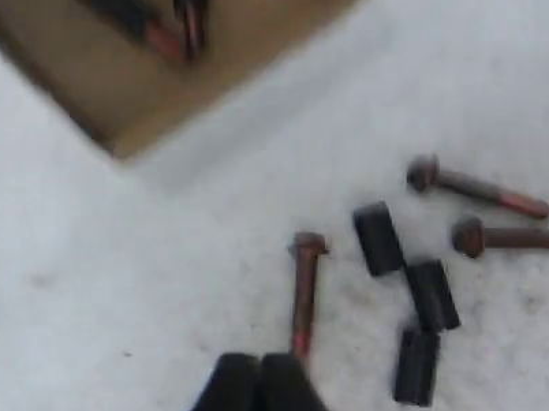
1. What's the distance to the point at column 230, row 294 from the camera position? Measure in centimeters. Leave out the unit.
30.2
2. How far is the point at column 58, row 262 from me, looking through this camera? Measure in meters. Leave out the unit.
0.293
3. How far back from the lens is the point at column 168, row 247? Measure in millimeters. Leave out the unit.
301
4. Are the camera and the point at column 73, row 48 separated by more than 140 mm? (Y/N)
Y
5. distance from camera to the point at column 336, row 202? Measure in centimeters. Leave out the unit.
31.4
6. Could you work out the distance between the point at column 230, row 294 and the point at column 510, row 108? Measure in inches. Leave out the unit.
6.4
